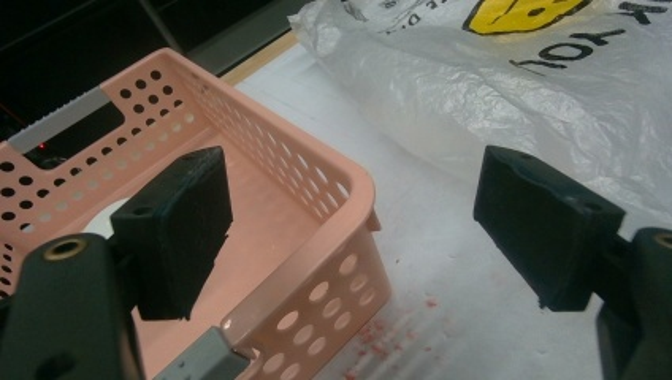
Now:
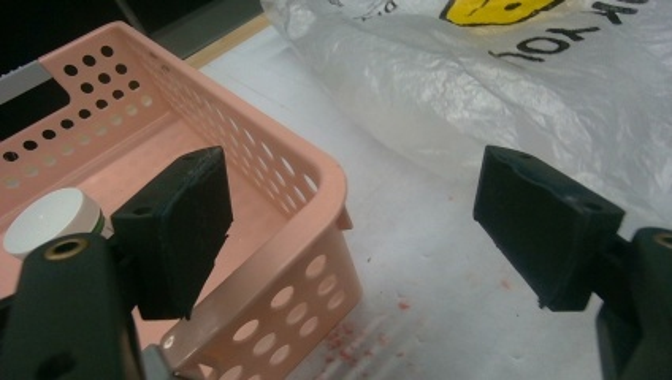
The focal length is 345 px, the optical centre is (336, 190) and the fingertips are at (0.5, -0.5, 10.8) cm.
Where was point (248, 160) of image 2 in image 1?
[283, 170]
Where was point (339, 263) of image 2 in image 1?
[370, 263]
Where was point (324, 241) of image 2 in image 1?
[355, 241]
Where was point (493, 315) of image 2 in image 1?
[518, 313]
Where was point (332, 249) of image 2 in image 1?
[362, 249]
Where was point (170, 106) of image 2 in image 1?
[210, 122]
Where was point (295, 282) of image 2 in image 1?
[330, 278]
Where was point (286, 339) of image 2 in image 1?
[322, 331]
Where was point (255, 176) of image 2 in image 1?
[291, 185]
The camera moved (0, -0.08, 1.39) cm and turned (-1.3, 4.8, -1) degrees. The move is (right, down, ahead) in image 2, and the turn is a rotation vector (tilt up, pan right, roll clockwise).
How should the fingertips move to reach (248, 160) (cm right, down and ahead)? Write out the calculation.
Match in image 1: (283, 170)
Lens distortion: small
With the camera's turn undone = (283, 170) rotated by (1.3, -4.8, 1) degrees = (253, 161)
Parallax in x = 253 − 248 = 5 px, too small to triangulate
Depth ≈ 18.3 cm
Right of the camera = (x − centre x) × depth / focal length = (248 − 336) × 18.3 / 345 = -4.7 cm
Down from the camera = (y − centre y) × depth / focal length = (160 − 190) × 18.3 / 345 = -1.6 cm
From the fingertips = (right, down, depth) − fingertips = (-4.7, -1.6, 18.3) − (0.5, -0.5, 10.8) = (-5.2, -1.1, 7.5) cm
Is that point where the fingertips would close? no
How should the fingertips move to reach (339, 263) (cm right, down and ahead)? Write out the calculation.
Match in image 1: (370, 263)
Lens distortion: small
With the camera's turn undone = (370, 263) rotated by (1.3, -4.8, 1) degrees = (340, 255)
Parallax in y = 255 − 263 = -8 px, too small to triangulate
Depth ≈ 12.9 cm
Right of the camera = (x − centre x) × depth / focal length = (339 − 336) × 12.9 / 345 = 0.1 cm
Down from the camera = (y − centre y) × depth / focal length = (263 − 190) × 12.9 / 345 = 2.7 cm
From the fingertips = (right, down, depth) − fingertips = (0.1, 2.7, 12.9) − (0.5, -0.5, 10.8) = (-0.4, 3.2, 2.1) cm
Is that point where the fingertips would close? no
